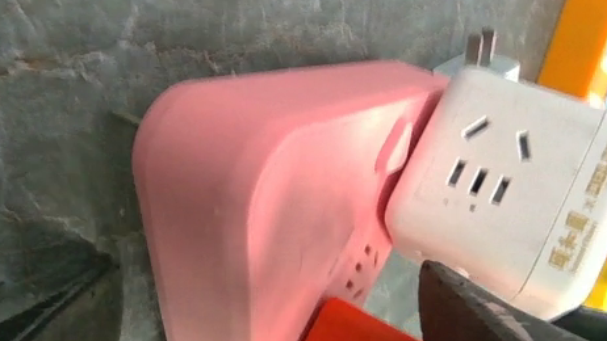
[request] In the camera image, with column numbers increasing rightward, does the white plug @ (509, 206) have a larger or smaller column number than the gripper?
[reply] larger
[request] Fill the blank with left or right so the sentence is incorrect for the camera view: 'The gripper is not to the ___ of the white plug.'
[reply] left
